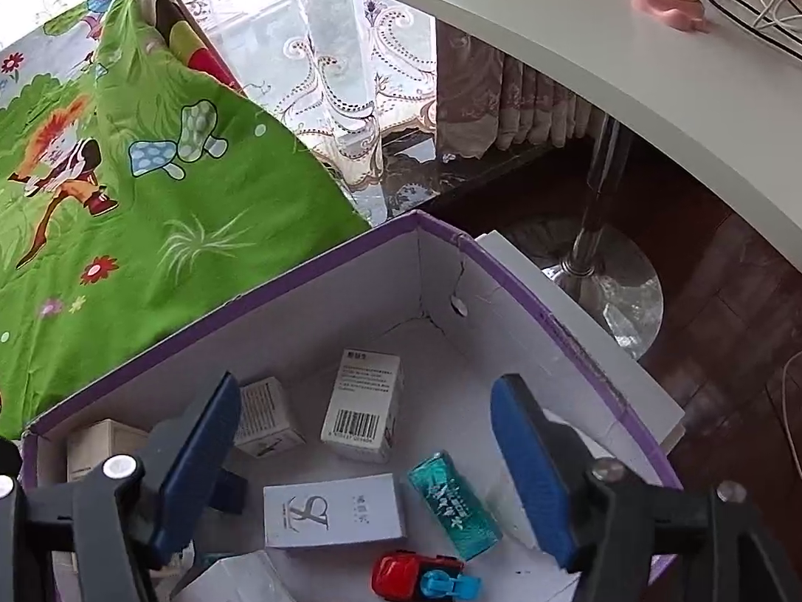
For my lab report, what is the width of the rectangular white barcode carton at (366, 396), in inches? Answer: Side to side, the width of the rectangular white barcode carton at (366, 396) is about 1.7 inches.
How far is the plain white carton at (353, 509) from where the picture was taken, in inches? Answer: In camera coordinates, the plain white carton at (353, 509) has a depth of 9.4 inches.
What's the depth to the rectangular white barcode carton at (366, 396), in inches? Answer: The rectangular white barcode carton at (366, 396) is at a depth of 11.0 inches.
